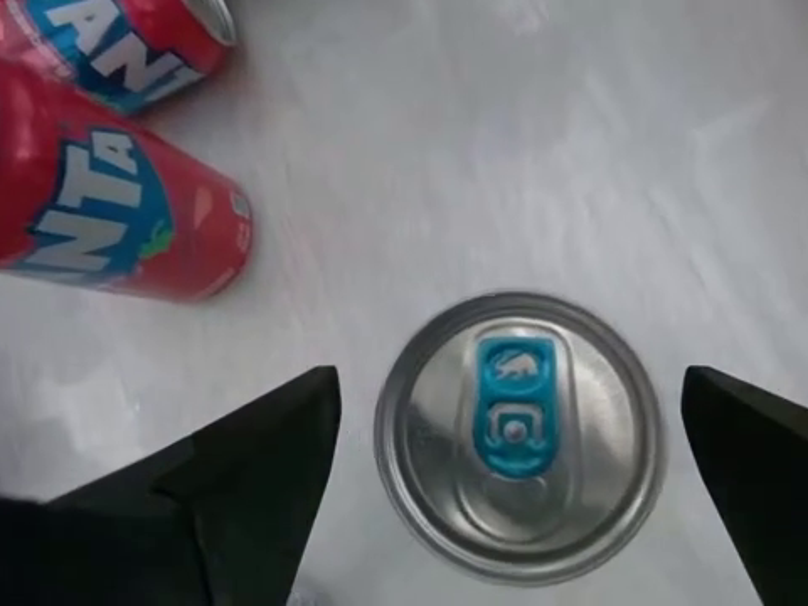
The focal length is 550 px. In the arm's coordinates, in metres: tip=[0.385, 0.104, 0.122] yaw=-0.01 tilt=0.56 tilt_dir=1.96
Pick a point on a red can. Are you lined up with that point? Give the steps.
Red can: pixel (128, 47)
Going straight down, the gripper lands at: (563, 390)
Error right in the picture: about -0.173 m
Error up in the picture: about 0.141 m
Picture right, in the arm's axes = (cos(yaw), sin(yaw)) = (cos(-0.01), sin(-0.01)) = (1.000, -0.010)
Picture up, in the arm's axes = (-sin(yaw), cos(yaw)) = (0.010, 1.000)
Move = error right * picture right + error up * picture up = -0.173 * (1.000, -0.010) + 0.141 * (0.010, 1.000) = (-0.172, 0.143) m
Goal = tip + move = (0.385, 0.104) + (-0.172, 0.143) = (0.213, 0.247) m
Length of the move = sqrt((-0.172)^2 + 0.143^2) = 0.224 m
Lined up (within 0.02 m)? 0.224 >= 0.02, so no
